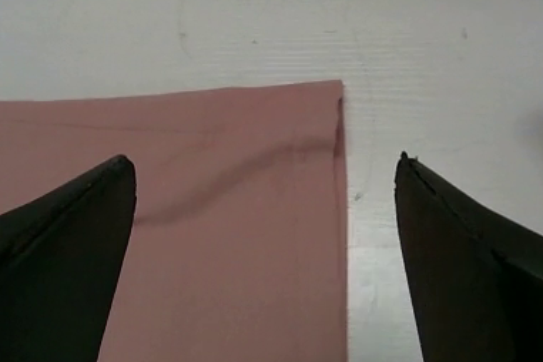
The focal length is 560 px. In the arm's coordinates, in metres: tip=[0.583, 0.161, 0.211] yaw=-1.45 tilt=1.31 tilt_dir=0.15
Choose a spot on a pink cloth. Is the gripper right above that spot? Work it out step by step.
Pink cloth: at (223, 349)
Going straight down, the gripper lands at: (315, 271)
Error right in the picture ≈ -0.051 m
Error up in the picture ≈ -0.042 m
Picture right, in the arm's axes = (cos(yaw), sin(yaw)) = (cos(-1.45), sin(-1.45)) = (0.121, -0.993)
Picture up, in the arm's axes = (-sin(yaw), cos(yaw)) = (0.993, 0.121)
Move = error right * picture right + error up * picture up = -0.051 * (0.121, -0.993) + (-0.042) * (0.993, 0.121) = (-0.048, 0.046) m
New position = tip + move = (0.583, 0.161) + (-0.048, 0.046) = (0.535, 0.207) m
Length of the move = sqrt((-0.048)^2 + 0.046^2) = 0.066 m
Lined up (within 0.02 m)? 0.066 >= 0.02, so no
